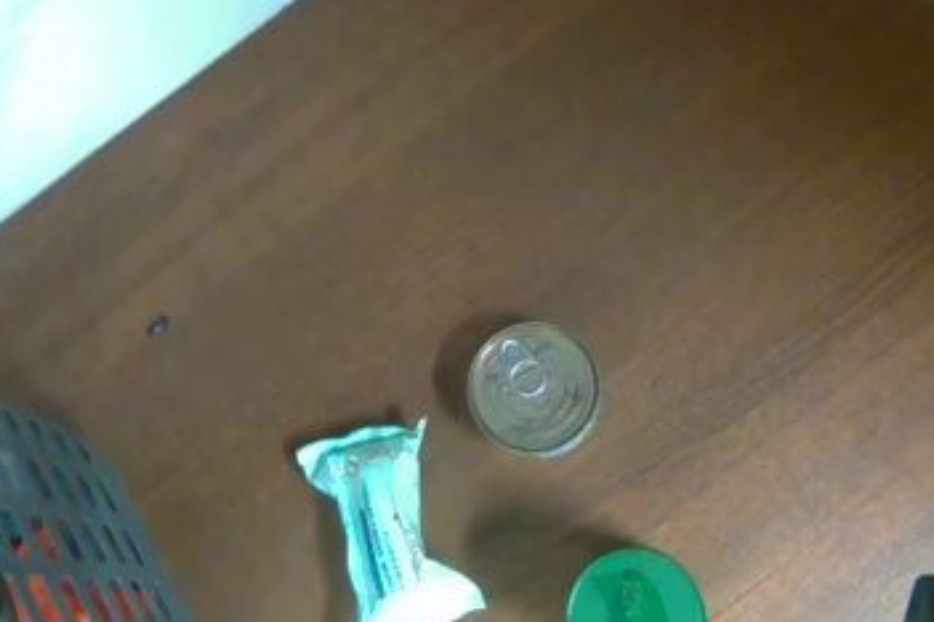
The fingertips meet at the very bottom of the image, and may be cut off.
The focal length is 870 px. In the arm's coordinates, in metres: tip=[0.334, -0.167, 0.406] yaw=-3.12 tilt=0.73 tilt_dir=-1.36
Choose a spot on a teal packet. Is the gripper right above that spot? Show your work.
Teal packet: at (416, 596)
Spot straight below the gripper: (584, 571)
Error right in the image ≈ -0.089 m
Error up in the image ≈ -0.014 m
Image right, in the arm's axes = (cos(yaw), sin(yaw)) = (cos(-3.12), sin(-3.12)) = (-1.000, -0.022)
Image up, in the arm's axes = (-sin(yaw), cos(yaw)) = (0.022, -1.000)
Move = error right · image right + error up · image up = -0.089 · (-1.000, -0.022) + (-0.014) · (0.022, -1.000) = (0.089, 0.016) m
Target = tip + move = (0.334, -0.167) + (0.089, 0.016) = (0.423, -0.151) m
Length of the move = √(0.089² + 0.016²) = 0.090 m
Lined up (within 0.02 m)? 0.090 ≥ 0.02, so no
